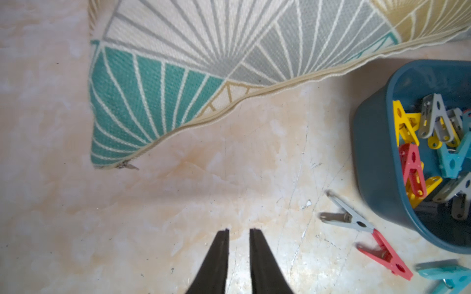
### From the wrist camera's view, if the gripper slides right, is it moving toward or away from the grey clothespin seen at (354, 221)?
Toward.

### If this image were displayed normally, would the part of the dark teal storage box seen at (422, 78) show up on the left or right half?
Right.

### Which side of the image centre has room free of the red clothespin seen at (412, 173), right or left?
Left.

